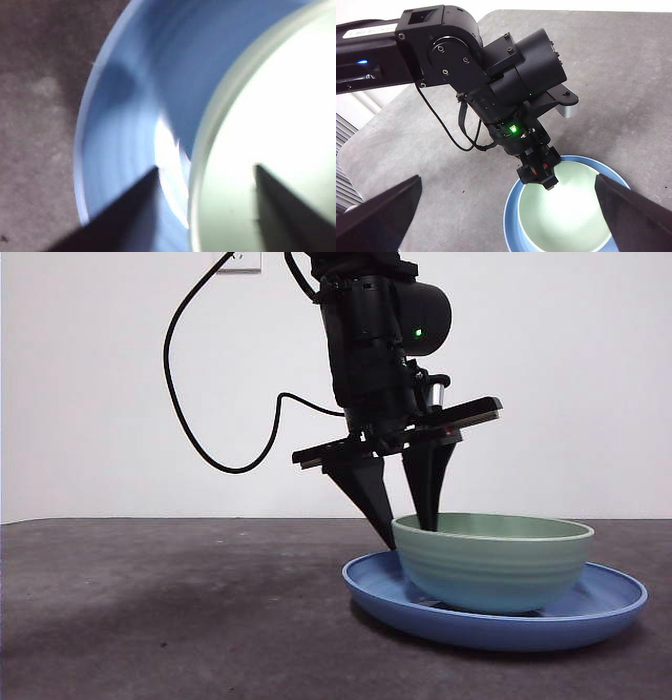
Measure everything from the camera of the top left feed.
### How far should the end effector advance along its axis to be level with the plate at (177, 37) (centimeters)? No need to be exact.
4 cm

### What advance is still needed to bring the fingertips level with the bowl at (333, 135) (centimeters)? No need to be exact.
4 cm

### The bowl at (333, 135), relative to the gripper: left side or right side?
right

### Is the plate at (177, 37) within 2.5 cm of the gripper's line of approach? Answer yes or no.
no

